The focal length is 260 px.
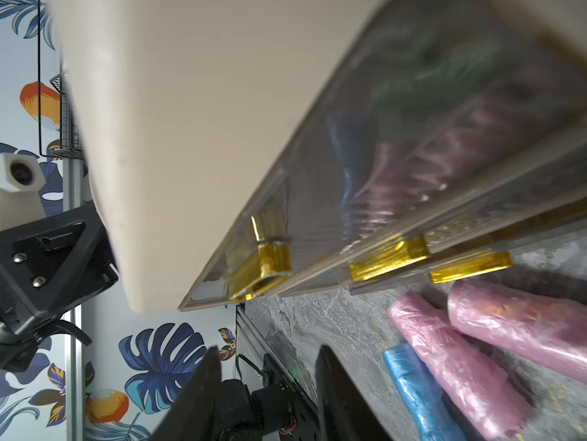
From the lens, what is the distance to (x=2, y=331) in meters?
0.20

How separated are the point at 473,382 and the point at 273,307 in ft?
1.28

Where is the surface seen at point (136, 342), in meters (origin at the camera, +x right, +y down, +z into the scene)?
(-0.396, 0.285, 0.611)

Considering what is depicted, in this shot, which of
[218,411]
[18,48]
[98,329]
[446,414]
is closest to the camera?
[446,414]

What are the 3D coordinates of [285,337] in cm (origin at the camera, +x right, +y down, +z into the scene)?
(-1.8, 21.1, 49.8)

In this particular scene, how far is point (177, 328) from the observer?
0.65 metres

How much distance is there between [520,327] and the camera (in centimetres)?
17.5

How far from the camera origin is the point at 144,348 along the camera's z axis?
62.0 cm

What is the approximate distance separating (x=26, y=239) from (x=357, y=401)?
0.827 ft

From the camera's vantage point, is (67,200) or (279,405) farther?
(67,200)

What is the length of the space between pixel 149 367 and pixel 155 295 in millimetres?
668

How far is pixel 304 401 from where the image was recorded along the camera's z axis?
0.44 m

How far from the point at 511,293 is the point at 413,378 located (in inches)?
4.35

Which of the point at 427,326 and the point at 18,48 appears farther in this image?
the point at 18,48

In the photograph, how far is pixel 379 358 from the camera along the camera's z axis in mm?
310

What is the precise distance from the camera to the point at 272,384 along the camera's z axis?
0.51 metres

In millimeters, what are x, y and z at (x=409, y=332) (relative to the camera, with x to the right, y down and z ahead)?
(103, 94, 243)

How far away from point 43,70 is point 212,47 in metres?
0.70

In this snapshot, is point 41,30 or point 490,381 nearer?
point 490,381

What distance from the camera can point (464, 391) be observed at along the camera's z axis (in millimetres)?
207

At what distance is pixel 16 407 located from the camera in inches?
20.17

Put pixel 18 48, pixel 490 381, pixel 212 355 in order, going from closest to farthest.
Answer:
pixel 212 355 < pixel 490 381 < pixel 18 48

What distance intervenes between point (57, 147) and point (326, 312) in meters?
0.61
